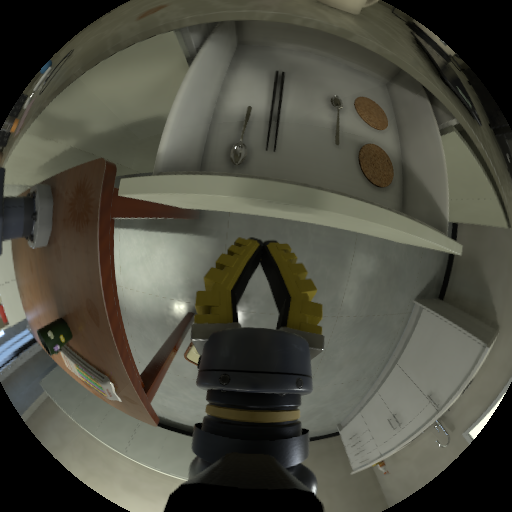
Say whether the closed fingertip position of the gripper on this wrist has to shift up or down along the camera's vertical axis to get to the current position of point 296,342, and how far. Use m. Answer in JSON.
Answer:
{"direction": "down", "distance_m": 0.028}

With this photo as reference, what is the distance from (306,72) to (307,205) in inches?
15.98

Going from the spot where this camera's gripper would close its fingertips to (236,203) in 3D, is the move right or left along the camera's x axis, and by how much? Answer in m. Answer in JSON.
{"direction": "left", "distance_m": 0.023}

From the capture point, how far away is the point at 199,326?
0.219 ft

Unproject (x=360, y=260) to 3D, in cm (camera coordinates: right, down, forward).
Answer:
(69.0, 3.0, 99.1)

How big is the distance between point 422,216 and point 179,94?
17.84 inches

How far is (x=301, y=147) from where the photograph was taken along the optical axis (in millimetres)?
263

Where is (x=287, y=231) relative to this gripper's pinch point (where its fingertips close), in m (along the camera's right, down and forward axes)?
(0.175, -0.144, 0.834)

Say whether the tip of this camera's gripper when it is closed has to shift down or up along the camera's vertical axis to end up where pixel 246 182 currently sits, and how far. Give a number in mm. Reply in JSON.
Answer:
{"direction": "up", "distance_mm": 62}

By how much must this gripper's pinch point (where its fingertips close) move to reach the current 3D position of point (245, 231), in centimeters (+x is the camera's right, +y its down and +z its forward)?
(-6.2, -14.2, 83.3)

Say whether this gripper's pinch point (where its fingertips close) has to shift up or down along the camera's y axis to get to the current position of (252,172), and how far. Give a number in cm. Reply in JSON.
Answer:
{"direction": "up", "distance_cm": 14.8}

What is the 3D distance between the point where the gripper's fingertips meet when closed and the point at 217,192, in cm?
6.5

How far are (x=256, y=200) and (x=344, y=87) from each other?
16.85 inches

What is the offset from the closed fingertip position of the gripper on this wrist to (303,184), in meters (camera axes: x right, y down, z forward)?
(0.044, -0.076, 0.034)

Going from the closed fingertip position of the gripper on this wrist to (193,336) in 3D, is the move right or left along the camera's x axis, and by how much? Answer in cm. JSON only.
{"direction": "left", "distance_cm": 3.0}

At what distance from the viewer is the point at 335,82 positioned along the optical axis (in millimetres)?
225

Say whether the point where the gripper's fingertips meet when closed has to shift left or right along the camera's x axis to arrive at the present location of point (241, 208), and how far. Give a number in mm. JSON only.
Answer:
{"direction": "left", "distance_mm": 22}

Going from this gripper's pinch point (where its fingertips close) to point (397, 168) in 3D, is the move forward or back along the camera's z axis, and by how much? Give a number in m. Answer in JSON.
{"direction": "forward", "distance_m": 0.142}

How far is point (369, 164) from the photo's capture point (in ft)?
0.854

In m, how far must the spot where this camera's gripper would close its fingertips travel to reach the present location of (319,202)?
0.069
